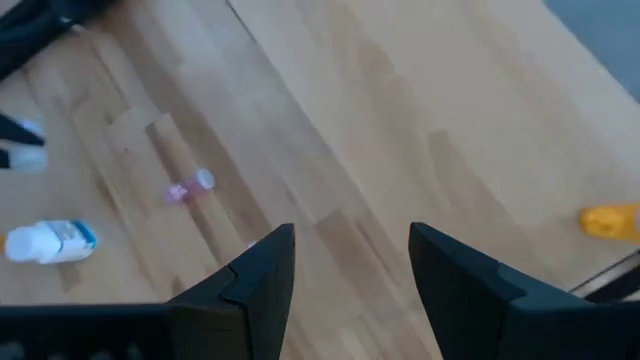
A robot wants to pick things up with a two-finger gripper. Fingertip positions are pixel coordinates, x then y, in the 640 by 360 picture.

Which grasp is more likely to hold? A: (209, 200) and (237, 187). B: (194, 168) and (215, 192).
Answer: B

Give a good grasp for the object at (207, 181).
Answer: [[191, 187], [218, 174]]

